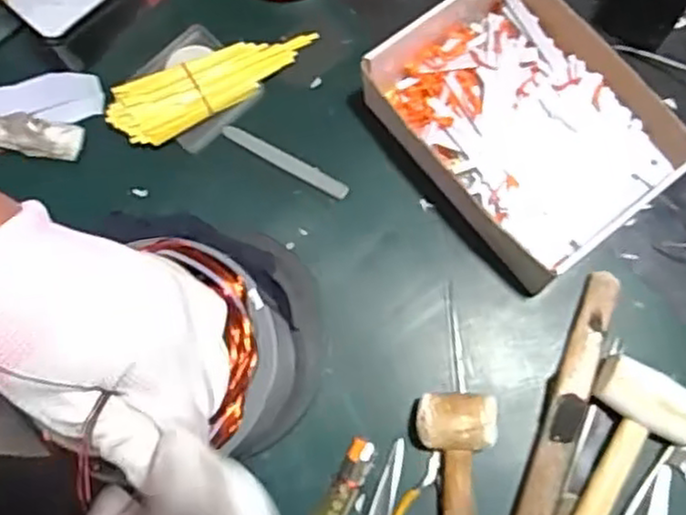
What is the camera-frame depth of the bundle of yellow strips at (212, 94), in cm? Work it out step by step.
Opposite edges: (105, 117), (319, 36)
True size parallel to the image plane ≈ 21.1 cm
Apparent size = sqrt((319 - 105)^2 + (117 - 36)^2) = 229 px
Focal length ≈ 710 px
Distance from the camera = focal length * true size / apparent size = 710 * 21.1 / 229 = 65.4 cm
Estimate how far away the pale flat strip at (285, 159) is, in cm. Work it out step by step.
Opposite edges: (224, 129), (347, 195)
True size parallel to the image plane ≈ 12.8 cm
Apparent size = sqrt((347 - 224)^2 + (195 - 129)^2) = 140 px
Distance from the camera = focal length * true size / apparent size = 710 * 12.8 / 140 = 64.9 cm
